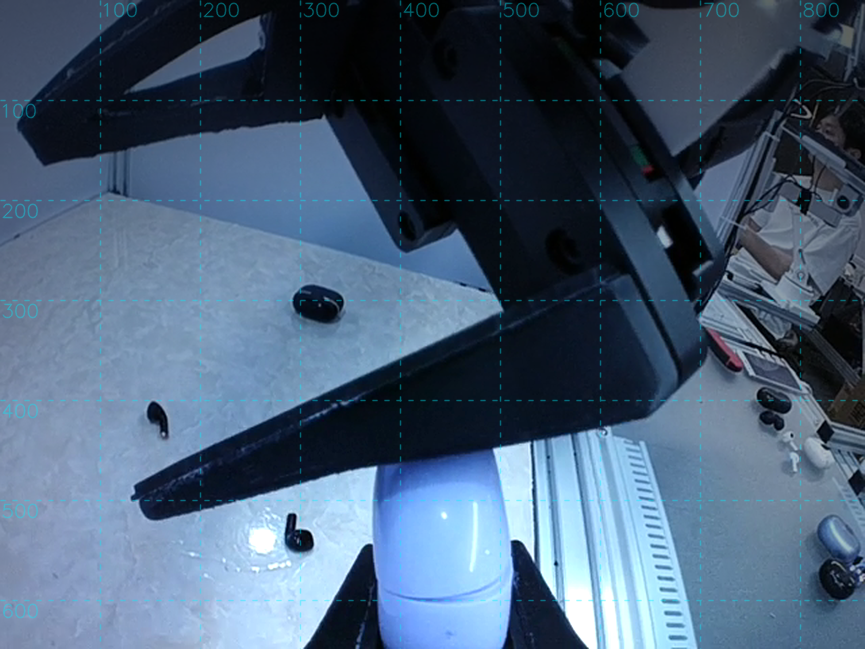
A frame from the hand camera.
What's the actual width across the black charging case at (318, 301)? 39 millimetres.
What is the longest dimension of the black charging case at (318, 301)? 55 millimetres.
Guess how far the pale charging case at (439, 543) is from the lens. 63 millimetres.
